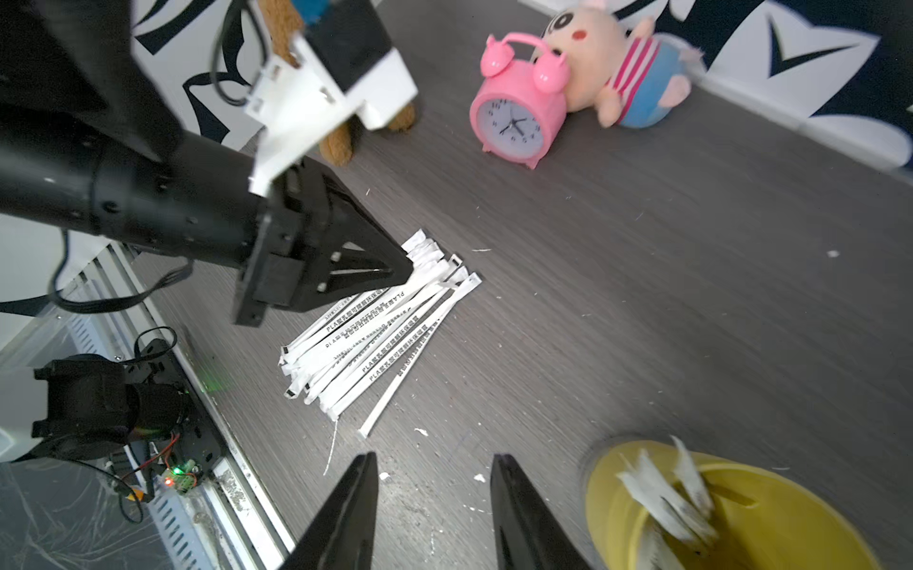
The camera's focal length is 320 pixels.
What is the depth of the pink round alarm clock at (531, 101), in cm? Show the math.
Physical size: about 9.4 cm
Opposite edges: (480, 90), (566, 109)
Apparent size = sqrt((566 - 480)^2 + (109 - 90)^2) = 88 px
Depth = focal length * physical size / apparent size = 320 * 9.4 / 88 = 34.2 cm
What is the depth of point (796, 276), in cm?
32.6
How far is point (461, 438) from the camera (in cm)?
34.9
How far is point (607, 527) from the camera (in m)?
0.212
